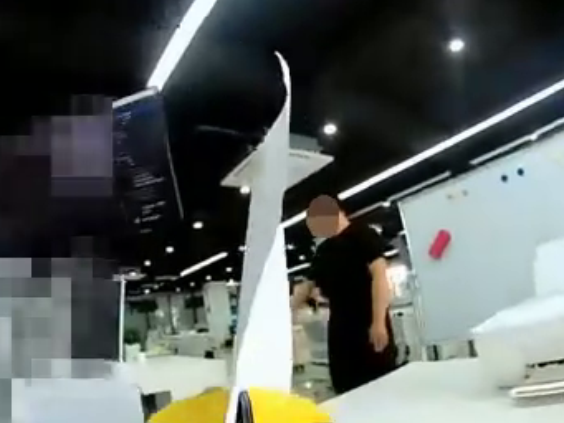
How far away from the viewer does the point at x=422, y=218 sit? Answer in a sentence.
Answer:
The point at x=422, y=218 is at a depth of 1.32 m.
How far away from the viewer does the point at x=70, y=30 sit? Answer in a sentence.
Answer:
The point at x=70, y=30 is at a depth of 1.85 m.
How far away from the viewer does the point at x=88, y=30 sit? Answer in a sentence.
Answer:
The point at x=88, y=30 is at a depth of 1.91 m.
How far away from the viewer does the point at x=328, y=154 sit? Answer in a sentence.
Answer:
The point at x=328, y=154 is at a depth of 3.95 m.
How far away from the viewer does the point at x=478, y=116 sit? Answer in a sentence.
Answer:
The point at x=478, y=116 is at a depth of 3.55 m.
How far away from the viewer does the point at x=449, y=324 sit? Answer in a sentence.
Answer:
The point at x=449, y=324 is at a depth of 1.18 m.
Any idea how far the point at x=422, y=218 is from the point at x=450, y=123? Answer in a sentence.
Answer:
Measured point to point, the point at x=422, y=218 and the point at x=450, y=123 are 2.96 m apart.
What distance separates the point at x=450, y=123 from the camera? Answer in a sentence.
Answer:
The range from the camera to the point at x=450, y=123 is 3.67 m.
